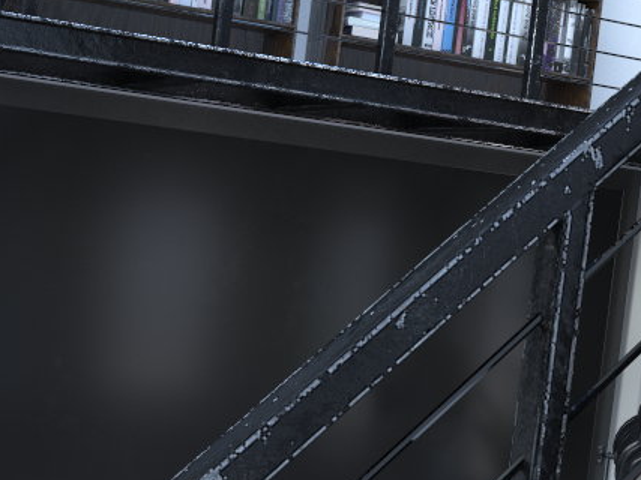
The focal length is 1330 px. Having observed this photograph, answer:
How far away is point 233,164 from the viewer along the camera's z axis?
4.81 meters

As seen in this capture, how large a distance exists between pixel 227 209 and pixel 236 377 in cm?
62

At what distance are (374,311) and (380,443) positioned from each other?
430 centimetres

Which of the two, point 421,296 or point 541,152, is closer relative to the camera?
point 421,296

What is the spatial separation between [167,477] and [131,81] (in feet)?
4.68

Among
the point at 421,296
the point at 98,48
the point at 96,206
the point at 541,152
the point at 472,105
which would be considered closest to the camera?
the point at 421,296

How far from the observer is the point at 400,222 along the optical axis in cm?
509

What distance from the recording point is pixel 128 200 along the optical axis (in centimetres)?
467

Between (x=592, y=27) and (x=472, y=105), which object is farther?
(x=592, y=27)

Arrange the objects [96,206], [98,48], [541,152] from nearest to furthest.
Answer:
[98,48]
[96,206]
[541,152]

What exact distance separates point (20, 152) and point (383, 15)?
1400 mm

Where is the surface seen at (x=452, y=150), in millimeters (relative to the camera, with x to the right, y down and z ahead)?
(513, -347, 5154)

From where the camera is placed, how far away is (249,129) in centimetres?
482

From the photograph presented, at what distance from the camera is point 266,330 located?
4.91m

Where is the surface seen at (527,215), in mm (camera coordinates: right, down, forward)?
(142, -17, 910)

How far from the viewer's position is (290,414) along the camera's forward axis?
0.85 metres

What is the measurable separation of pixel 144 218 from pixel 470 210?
51.6 inches

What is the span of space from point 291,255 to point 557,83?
123cm

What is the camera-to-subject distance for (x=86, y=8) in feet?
14.5

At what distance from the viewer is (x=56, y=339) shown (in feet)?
15.1

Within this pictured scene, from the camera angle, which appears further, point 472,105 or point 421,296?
point 472,105

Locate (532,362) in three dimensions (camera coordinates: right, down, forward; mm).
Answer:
(151, 87, 942)

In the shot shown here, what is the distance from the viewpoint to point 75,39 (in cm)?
352
